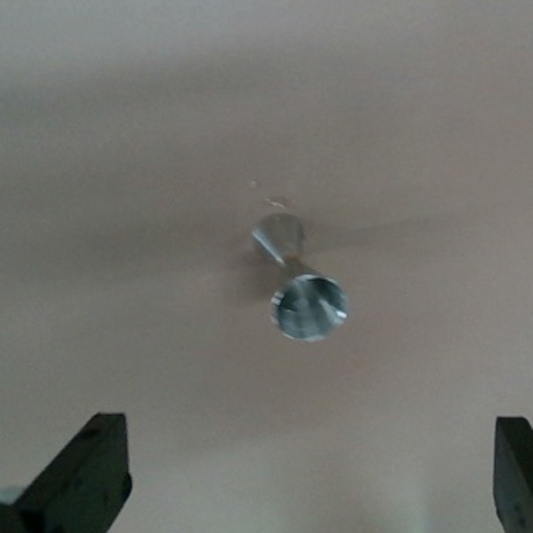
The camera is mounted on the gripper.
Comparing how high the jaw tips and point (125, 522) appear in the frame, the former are higher.
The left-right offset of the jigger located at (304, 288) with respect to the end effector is 23 millimeters to the left.
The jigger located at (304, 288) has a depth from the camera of 412 millimeters.
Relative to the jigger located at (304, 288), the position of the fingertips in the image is lower.
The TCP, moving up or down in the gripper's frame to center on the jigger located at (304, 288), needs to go 25 millimeters down.
